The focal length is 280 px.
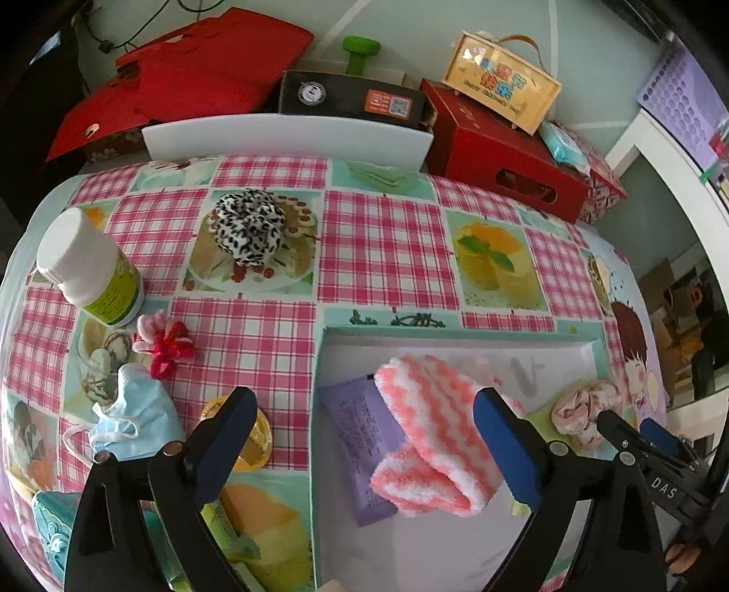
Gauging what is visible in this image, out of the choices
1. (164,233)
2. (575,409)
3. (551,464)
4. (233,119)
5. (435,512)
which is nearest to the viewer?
(551,464)

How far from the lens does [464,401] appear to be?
0.156 meters

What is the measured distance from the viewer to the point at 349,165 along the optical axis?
281 mm

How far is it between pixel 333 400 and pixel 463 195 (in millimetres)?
271

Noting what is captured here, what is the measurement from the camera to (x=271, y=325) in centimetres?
19.9

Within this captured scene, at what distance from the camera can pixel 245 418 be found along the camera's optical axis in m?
0.094

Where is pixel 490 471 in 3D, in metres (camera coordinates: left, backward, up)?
(-0.068, -0.122, -0.085)

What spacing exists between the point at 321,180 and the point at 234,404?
24.2cm

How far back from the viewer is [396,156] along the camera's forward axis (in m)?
0.320

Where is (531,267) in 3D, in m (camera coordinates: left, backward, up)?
(-0.192, -0.277, 0.052)

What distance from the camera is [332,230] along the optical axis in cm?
24.3

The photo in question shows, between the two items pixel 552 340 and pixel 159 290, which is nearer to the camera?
pixel 159 290

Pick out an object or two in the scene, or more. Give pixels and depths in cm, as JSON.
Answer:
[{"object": "striped cloth", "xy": [433, 437], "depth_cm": 13.3}]

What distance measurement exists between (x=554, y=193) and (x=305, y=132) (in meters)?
0.436

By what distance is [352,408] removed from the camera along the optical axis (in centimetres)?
16.6

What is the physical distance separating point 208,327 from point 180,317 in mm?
27

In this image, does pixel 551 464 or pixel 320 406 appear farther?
pixel 320 406

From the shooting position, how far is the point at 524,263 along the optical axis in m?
0.277
